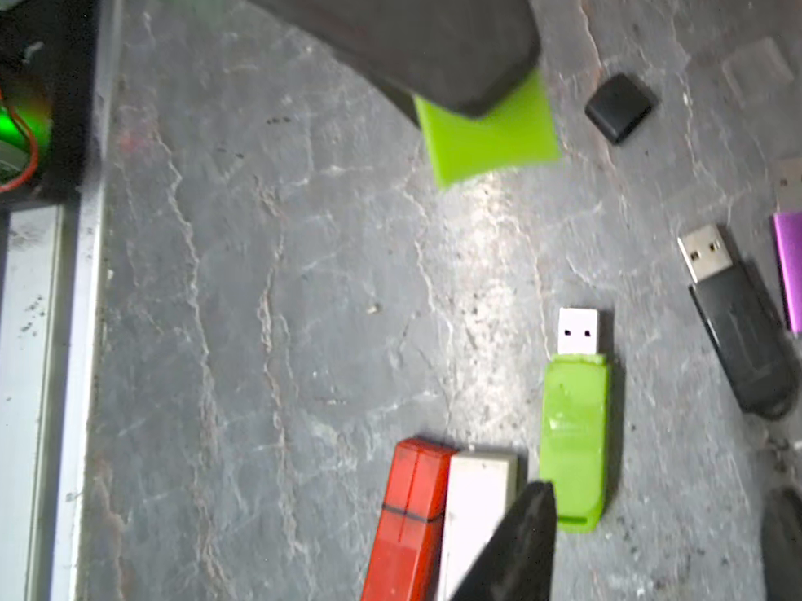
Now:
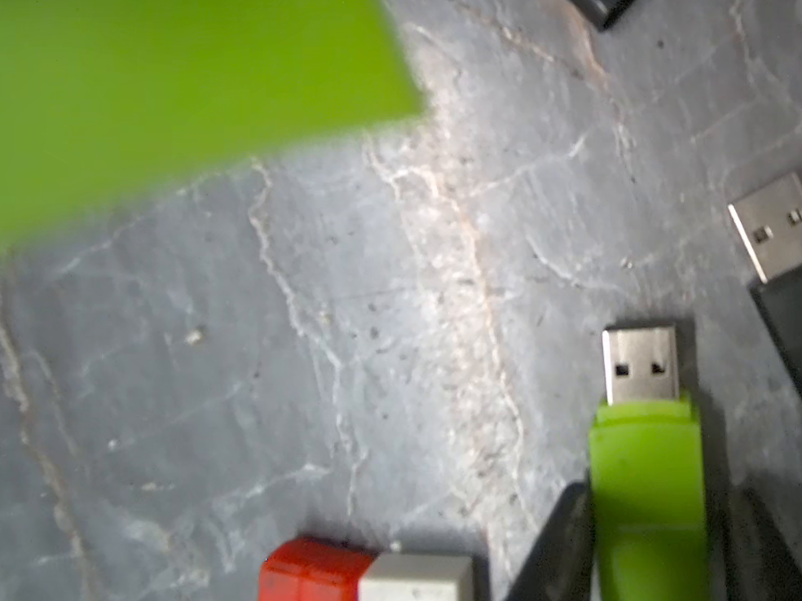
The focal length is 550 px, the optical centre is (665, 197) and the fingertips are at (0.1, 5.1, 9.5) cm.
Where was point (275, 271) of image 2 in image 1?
[424, 272]
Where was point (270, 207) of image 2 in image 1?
[426, 236]
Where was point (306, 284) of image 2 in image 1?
[440, 281]
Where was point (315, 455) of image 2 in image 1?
[431, 385]
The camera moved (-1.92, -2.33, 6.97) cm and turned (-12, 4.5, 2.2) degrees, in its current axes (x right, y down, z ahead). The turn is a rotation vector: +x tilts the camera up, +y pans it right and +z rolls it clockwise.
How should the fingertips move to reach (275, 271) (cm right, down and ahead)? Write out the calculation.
Match in image 1: (424, 272)
Lens distortion: small
With the camera's turn undone = (424, 272) rotated by (12, -4.5, -2.2) degrees = (374, 167)
Disparity in y = 167 - 271 = -104 px
Pixels from centre = 167 - 197 = -30 px
Depth = (focal length · move down - pixels from centre · move ahead) / disparity = (550 · (-2.33) - (-30) · 6.97) / (-104) = (-1281.5 - (-209.1)) / (-104) = -1072.4 / (-104) = 10.3 cm
Right of the camera = (x - centre x) · depth / focal length = (275 - 665) · 10.3 / 550 = -7.3 cm
Down from the camera = (y - centre y) · depth / focal length = (271 - 197) · 10.3 / 550 = 1.4 cm
Offset = (right, down, depth) - fingertips = (-7.3, 1.4, 10.3) - (0.1, 5.1, 9.5) = (-7.4, -3.7, 0.8) cm
Between the fingers? no
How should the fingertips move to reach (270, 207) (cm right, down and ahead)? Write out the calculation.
Match in image 1: (426, 236)
Lens distortion: small
With the camera's turn undone = (426, 236) rotated by (12, -4.5, -2.2) degrees = (371, 130)
Disparity in x = 371 - 270 = 101 px
Pixels from centre = 371 - 665 = -294 px
Depth = (focal length · move right - pixels from centre · move ahead) / disparity = (550 · (-1.92) - (-294) · 6.97) / 101 = (-1056 - (-2049.18)) / 101 = 993.18 / 101 = 9.8 cm
Right of the camera = (x - centre x) · depth / focal length = (270 - 665) · 9.8 / 550 = -7.0 cm
Down from the camera = (y - centre y) · depth / focal length = (207 - 197) · 9.8 / 550 = 0.2 cm
Offset = (right, down, depth) - fingertips = (-7.0, 0.2, 9.8) - (0.1, 5.1, 9.5) = (-7.1, -4.9, 0.3) cm
Between the fingers? no
